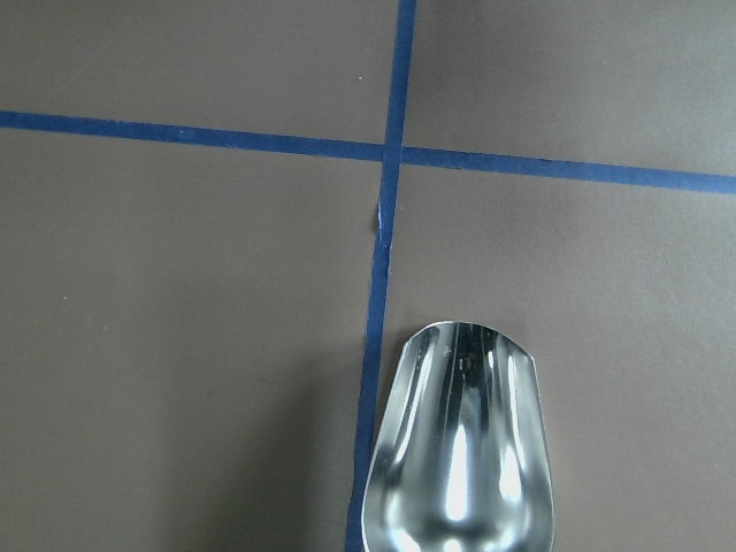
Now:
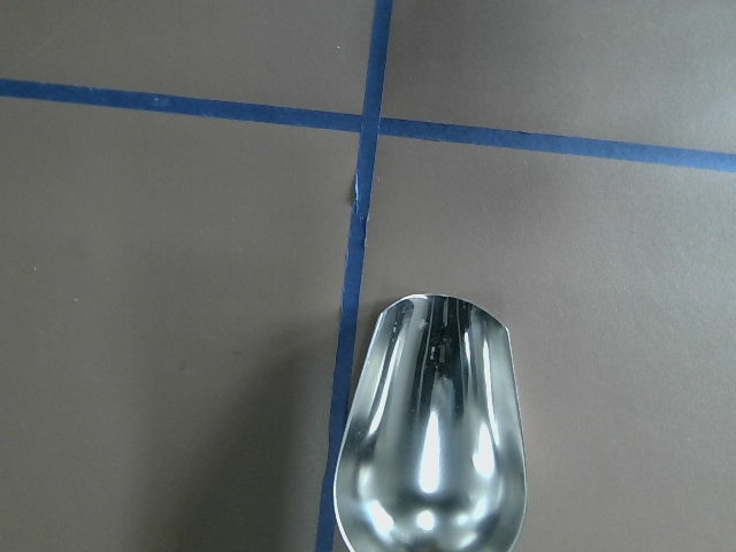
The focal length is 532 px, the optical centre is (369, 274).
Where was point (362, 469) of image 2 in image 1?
[389, 497]
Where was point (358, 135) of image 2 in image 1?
[380, 164]
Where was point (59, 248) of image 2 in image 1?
[88, 279]
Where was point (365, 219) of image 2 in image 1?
[388, 247]
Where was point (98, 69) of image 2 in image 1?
[125, 103]
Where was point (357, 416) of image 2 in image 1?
[383, 443]
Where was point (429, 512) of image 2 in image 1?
[456, 540]
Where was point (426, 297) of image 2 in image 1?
[450, 324]
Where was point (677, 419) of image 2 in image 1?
[704, 445]
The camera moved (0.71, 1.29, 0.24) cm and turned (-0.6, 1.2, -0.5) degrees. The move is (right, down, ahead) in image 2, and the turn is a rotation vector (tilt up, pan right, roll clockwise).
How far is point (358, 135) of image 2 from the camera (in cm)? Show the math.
Same point in image 1: (380, 164)
Lens distortion: small
Without the rotation = (380, 164) rotated by (0.6, -1.2, 0.5) degrees = (370, 158)
Shift in y = 158 - 135 = 23 px
Pixels from centre = 158 - 274 = -116 px
Depth = (focal length * move down - pixels from centre * move ahead) / shift = (532 * 1.29 - (-116) * 0.24) / 23 = (686.28 - (-27.84)) / 23 = 714.12 / 23 = 31.0 cm
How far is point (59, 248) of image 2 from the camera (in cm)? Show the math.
Same point in image 1: (88, 279)
Lens distortion: small
Without the rotation = (88, 279) rotated by (0.6, -1.2, 0.5) degrees = (74, 271)
Shift in y = 271 - 248 = 23 px
Pixels from centre = 271 - 274 = -3 px
Depth = (focal length * move down - pixels from centre * move ahead) / shift = (532 * 1.29 - (-3) * 0.24) / 23 = (686.28 - (-0.72)) / 23 = 687 / 23 = 29.9 cm
